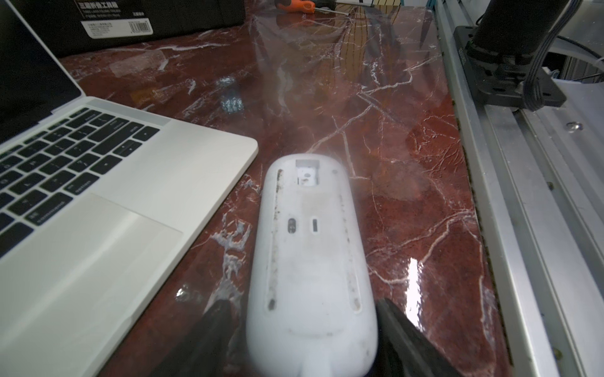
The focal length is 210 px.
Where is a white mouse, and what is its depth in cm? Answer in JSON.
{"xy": [311, 325], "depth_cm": 7.6}
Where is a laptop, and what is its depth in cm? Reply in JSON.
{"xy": [118, 178], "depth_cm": 15.1}
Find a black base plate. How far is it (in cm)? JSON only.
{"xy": [491, 90], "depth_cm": 20.4}
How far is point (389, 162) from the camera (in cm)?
16.5
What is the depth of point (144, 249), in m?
0.117
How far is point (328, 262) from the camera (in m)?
0.091
